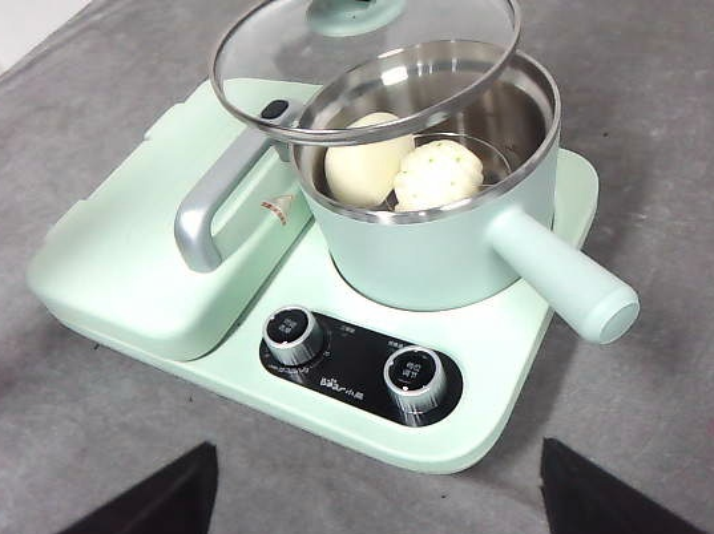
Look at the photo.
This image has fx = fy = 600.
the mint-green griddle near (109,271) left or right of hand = Left.
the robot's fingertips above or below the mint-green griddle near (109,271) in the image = Below.
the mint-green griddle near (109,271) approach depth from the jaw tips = 28.7 centimeters.
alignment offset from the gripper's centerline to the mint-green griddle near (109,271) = Left by 18.0 centimeters / down by 4.6 centimeters.
